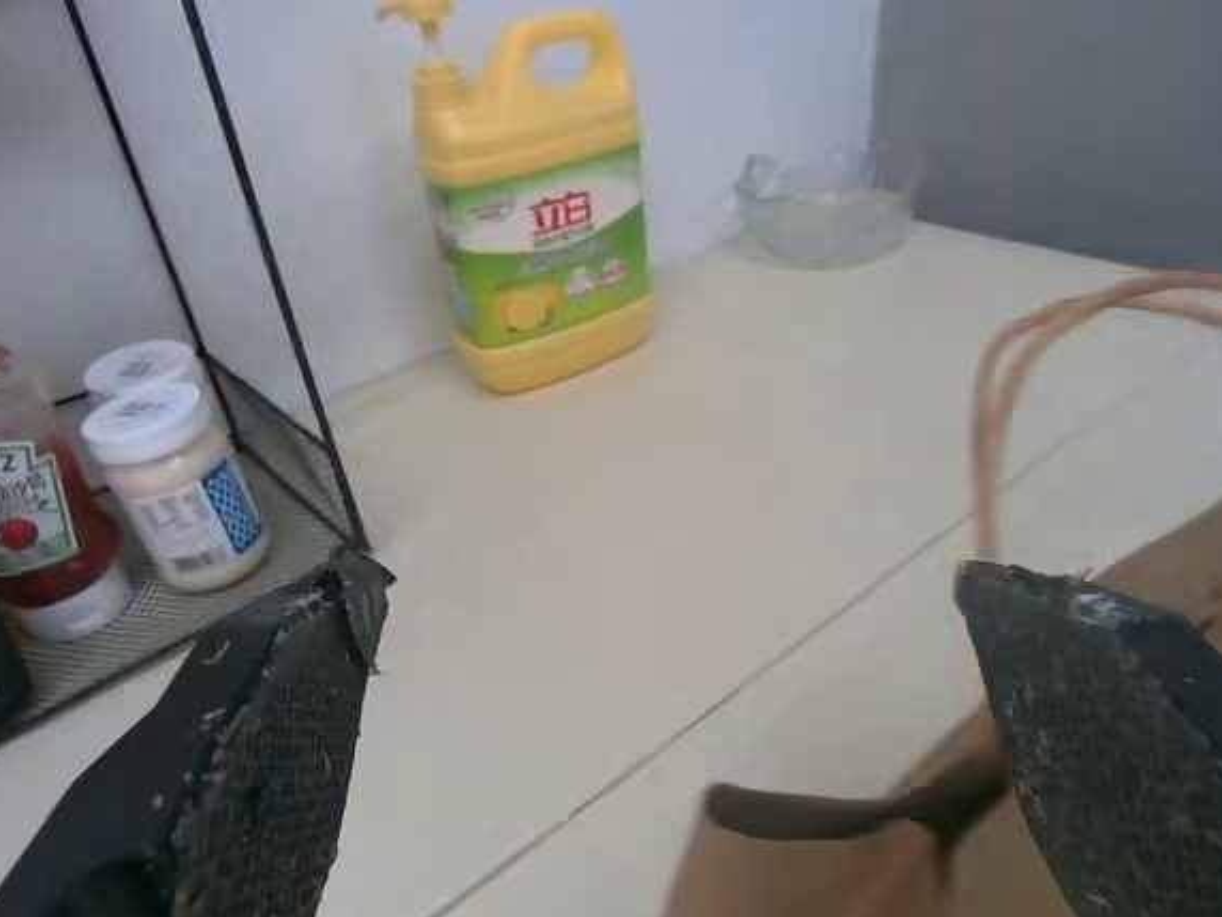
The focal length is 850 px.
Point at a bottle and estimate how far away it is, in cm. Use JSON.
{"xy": [528, 161], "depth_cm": 52.8}
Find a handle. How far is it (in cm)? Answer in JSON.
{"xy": [509, 84], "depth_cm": 51.2}
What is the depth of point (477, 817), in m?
0.328
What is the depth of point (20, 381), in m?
0.386
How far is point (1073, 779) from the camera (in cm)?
8.0
